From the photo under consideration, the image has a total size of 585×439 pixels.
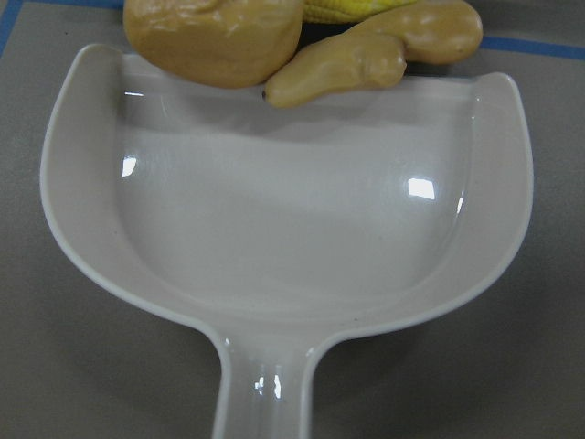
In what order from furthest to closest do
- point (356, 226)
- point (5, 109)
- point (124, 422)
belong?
point (5, 109)
point (356, 226)
point (124, 422)

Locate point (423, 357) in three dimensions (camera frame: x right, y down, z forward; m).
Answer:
(0.063, 0.065, 0.206)

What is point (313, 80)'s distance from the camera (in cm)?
22.4

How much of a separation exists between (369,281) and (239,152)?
0.100 metres

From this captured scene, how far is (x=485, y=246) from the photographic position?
0.677 feet

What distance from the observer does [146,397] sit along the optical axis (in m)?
0.197

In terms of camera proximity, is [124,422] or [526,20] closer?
[124,422]

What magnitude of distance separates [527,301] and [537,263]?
0.84 inches

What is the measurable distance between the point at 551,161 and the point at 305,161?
14.1cm

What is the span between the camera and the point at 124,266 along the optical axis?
210 millimetres

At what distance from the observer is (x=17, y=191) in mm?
229

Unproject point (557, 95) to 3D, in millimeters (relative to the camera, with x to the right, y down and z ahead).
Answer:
(160, -77, 257)

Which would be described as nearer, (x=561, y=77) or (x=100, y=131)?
(x=100, y=131)

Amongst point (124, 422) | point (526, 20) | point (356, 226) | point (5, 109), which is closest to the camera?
point (124, 422)

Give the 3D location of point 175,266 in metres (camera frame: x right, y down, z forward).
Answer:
(-0.060, 0.023, 0.216)

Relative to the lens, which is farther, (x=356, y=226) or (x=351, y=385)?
(x=356, y=226)

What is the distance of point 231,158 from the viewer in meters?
0.237

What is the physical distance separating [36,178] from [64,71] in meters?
0.071

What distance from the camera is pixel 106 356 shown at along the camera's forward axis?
203 millimetres

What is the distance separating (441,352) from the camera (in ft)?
0.678

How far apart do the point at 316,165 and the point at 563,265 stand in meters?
0.140

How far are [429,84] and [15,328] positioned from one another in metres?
0.259

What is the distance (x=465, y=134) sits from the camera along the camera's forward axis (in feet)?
0.803
